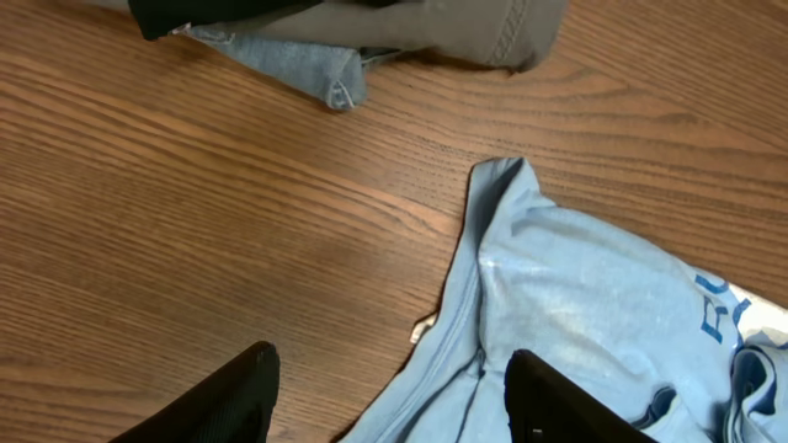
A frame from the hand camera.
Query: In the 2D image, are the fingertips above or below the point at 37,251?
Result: Below.
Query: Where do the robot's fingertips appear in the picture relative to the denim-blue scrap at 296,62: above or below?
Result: Below.
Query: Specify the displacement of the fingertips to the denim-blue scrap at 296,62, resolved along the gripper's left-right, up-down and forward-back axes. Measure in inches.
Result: 2 inches to the left, 2 inches up, 6 inches forward.
